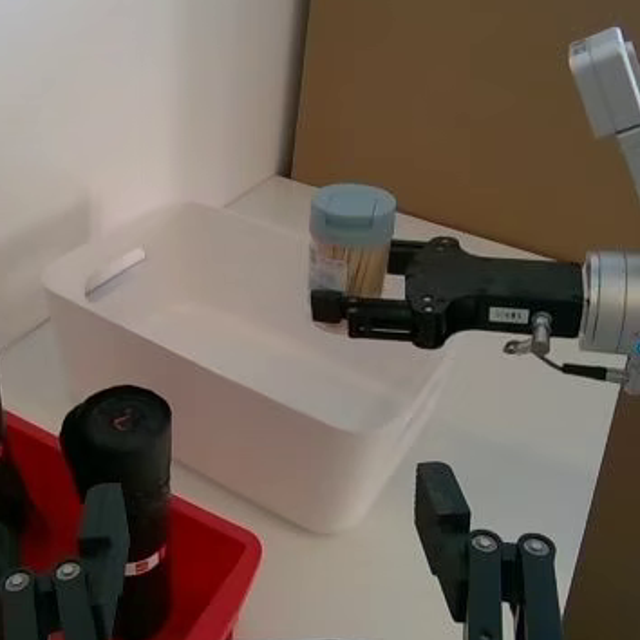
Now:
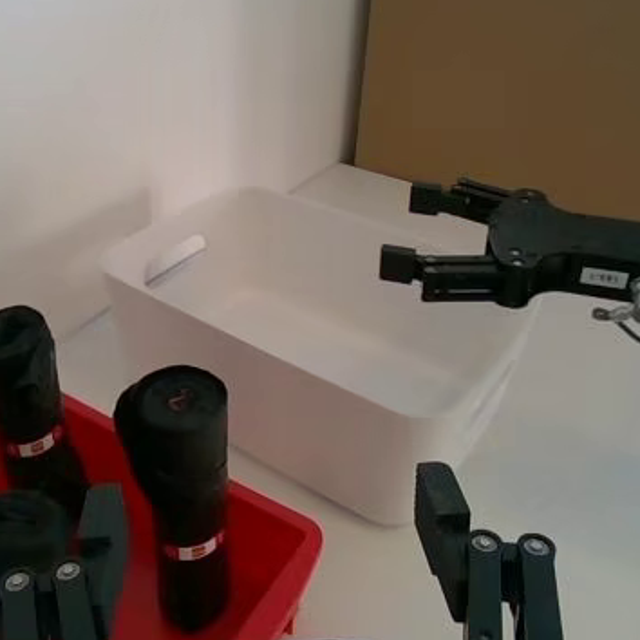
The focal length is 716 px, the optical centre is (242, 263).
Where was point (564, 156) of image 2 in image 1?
[489, 175]
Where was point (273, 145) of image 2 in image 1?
[212, 159]
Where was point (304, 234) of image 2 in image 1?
[243, 249]
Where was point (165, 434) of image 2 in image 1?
[111, 454]
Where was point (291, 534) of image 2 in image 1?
[232, 546]
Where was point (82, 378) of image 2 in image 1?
[19, 393]
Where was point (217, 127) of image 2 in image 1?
[157, 142]
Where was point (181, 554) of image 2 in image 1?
[125, 569]
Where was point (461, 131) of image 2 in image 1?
[393, 149]
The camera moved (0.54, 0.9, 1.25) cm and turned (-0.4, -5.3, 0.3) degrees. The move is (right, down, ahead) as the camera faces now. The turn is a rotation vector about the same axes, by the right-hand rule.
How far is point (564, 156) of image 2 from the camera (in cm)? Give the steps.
In image 1: (489, 175)
Lens distortion: small
With the camera's turn undone = (489, 175) rotated by (0.4, 5.3, -0.3) degrees = (566, 165)
Parallax in y = 165 - 156 = 9 px, too small to triangulate
Estimated depth ≈ 81.2 cm
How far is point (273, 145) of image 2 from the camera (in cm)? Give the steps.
In image 1: (212, 159)
Lens distortion: small
With the camera's turn undone = (212, 159) rotated by (0.4, 5.3, -0.3) degrees = (278, 154)
Parallax in y = 154 - 145 = 9 px, too small to triangulate
Estimated depth ≈ 85.1 cm
